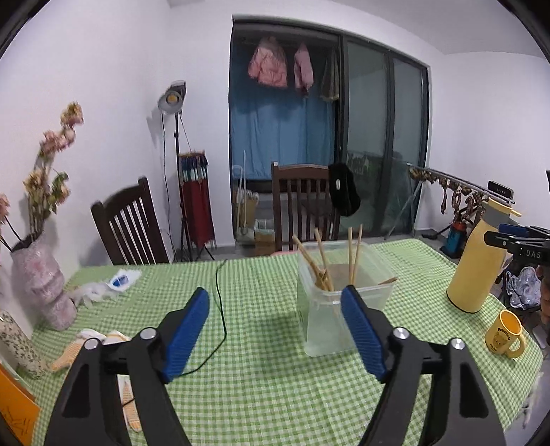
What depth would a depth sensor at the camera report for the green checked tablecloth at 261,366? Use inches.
Roughly 13.4 inches.
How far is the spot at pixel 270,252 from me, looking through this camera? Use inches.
The depth is 79.8 inches.
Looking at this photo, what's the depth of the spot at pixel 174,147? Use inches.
Roughly 58.4 inches from the viewpoint.
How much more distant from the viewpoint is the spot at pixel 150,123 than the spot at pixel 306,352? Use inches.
Depth difference is 37.7 inches.
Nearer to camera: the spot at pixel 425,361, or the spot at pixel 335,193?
Pretty sure it's the spot at pixel 425,361.
